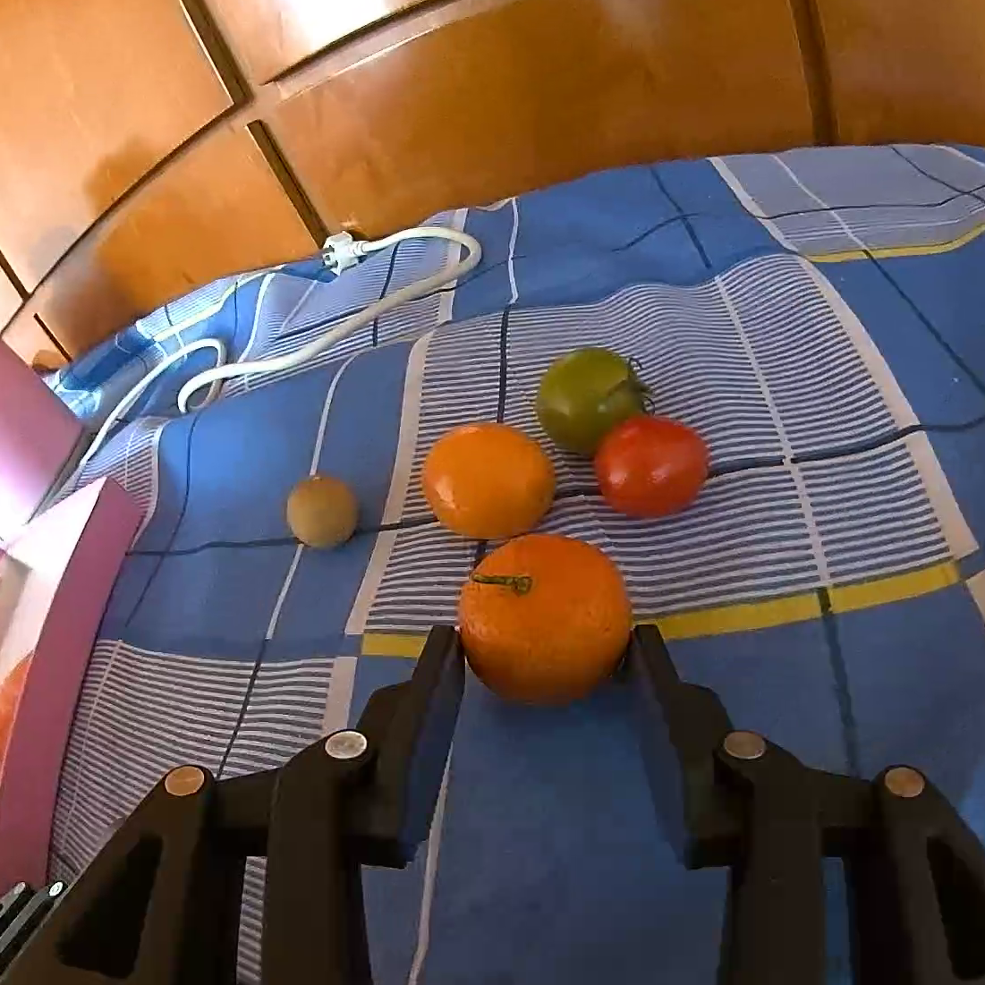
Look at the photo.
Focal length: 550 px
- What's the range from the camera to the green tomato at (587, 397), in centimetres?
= 15.9
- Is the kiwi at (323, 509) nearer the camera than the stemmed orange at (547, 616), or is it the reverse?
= stemmed orange
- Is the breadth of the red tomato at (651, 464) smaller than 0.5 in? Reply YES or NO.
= NO
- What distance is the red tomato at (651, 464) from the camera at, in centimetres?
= 14.1
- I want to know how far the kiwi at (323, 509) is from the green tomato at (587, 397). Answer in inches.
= 3.8
